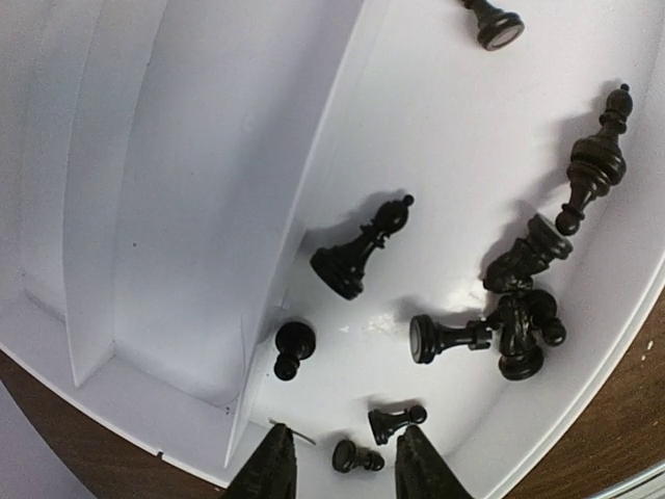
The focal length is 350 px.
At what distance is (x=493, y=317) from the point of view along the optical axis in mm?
118

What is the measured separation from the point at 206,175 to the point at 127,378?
0.357 feet

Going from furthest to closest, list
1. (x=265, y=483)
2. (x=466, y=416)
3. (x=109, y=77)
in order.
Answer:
(x=466, y=416) → (x=109, y=77) → (x=265, y=483)

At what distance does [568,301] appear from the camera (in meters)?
0.112

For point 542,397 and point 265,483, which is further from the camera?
point 542,397

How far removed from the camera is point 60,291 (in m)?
0.147

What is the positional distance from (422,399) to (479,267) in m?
0.062

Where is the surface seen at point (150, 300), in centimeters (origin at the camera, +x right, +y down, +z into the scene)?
(-8.5, 1.9, 13.9)

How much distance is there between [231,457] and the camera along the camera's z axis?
12.9 centimetres

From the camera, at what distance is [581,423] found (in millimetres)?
139

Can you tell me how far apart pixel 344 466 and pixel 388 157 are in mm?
132

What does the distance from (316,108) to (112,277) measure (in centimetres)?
11.7

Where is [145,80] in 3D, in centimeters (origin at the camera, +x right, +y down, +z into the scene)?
(-7.5, -6.8, 10.8)

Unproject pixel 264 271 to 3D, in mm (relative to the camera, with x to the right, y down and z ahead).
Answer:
(-28, 5, 127)

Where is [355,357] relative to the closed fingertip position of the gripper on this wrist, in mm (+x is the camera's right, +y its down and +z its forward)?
(5, -14, 41)

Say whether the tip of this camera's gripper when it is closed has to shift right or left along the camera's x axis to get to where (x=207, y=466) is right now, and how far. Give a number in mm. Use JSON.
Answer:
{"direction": "left", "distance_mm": 58}

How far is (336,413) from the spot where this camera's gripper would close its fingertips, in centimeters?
5.5

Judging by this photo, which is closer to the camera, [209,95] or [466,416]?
[209,95]

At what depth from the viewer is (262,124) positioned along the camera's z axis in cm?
10.9

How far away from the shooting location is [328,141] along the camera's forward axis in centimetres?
10.6

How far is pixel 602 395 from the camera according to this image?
13.2 cm

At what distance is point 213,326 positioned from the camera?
0.139 m

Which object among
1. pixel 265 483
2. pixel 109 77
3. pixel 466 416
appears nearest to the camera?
pixel 265 483

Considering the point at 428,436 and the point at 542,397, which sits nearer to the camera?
the point at 542,397

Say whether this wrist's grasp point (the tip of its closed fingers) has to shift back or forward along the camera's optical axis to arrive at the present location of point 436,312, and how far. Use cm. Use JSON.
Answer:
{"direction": "forward", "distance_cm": 3.0}

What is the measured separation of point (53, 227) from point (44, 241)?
0.014 m

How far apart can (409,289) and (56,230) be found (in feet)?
0.557
